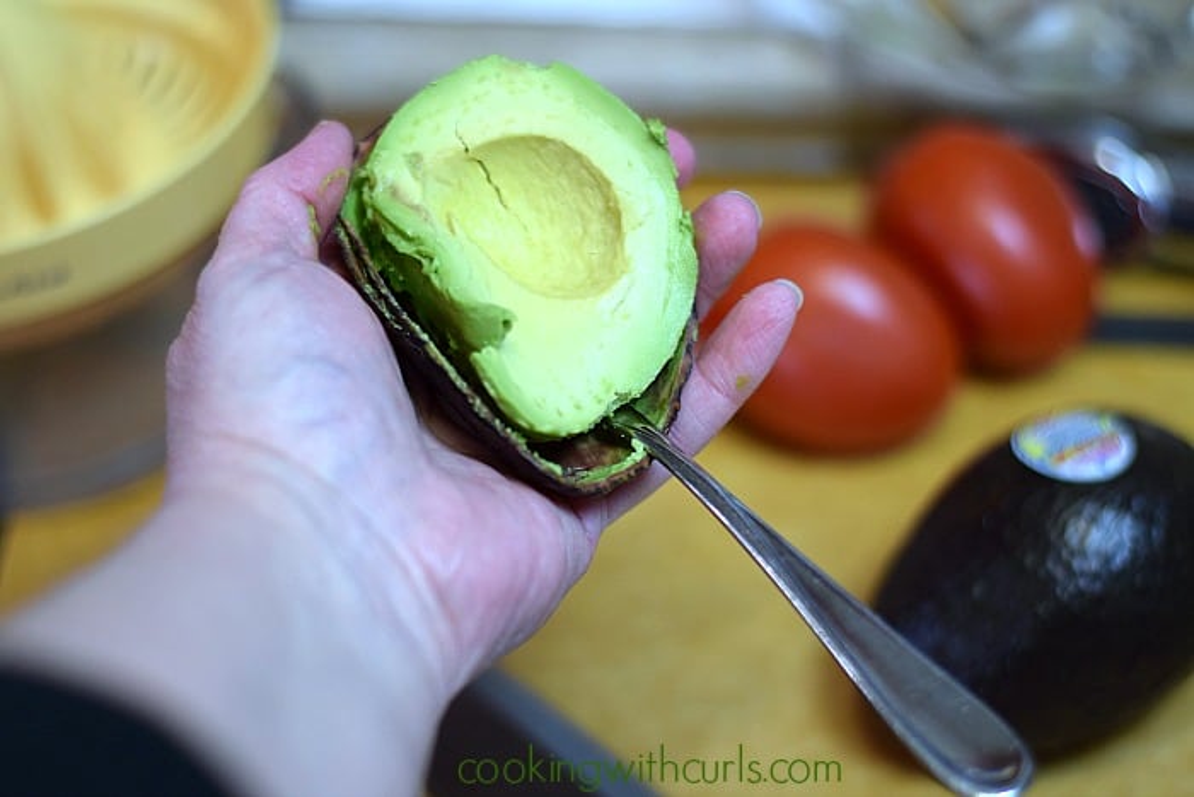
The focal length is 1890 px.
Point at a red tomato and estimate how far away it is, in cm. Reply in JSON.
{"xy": [991, 243], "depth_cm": 49.7}
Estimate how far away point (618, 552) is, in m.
0.462
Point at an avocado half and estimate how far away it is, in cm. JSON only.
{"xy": [527, 261], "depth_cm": 37.7}
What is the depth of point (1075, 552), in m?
0.404
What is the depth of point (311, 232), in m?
0.370
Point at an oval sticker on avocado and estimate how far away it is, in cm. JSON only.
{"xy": [1075, 446], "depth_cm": 42.6}
